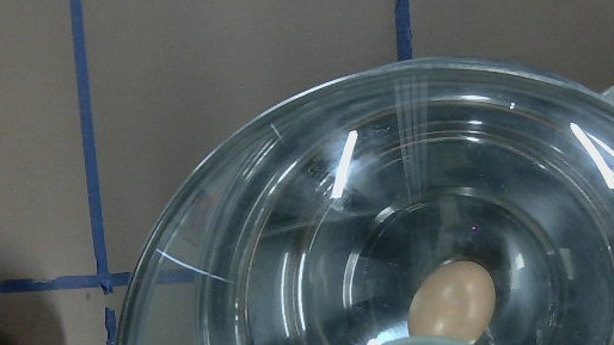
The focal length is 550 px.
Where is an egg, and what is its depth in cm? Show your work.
Location: (454, 302)
Edge pixels: (414, 294), (494, 304)
Size in the image = √((494 − 414)² + (304 − 294)²) = 81 px
Physical size ≈ 4.6 cm
Depth = focal length × physical size / size in the image = 550 × 4.6 / 81 = 31.2 cm
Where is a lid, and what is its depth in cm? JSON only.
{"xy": [287, 259], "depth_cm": 29.3}
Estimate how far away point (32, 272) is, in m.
0.425
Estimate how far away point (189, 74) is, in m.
0.396
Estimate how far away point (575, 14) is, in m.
0.353
